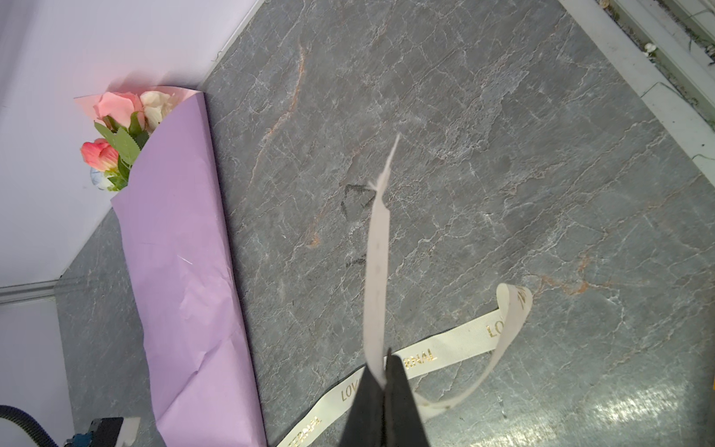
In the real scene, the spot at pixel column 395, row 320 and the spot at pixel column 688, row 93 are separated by 28 centimeters, point to point.
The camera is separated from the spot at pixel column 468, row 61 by 25 centimeters.
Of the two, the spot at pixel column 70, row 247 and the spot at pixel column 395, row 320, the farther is the spot at pixel column 70, row 247.
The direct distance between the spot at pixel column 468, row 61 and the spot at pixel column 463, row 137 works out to 6 centimeters.
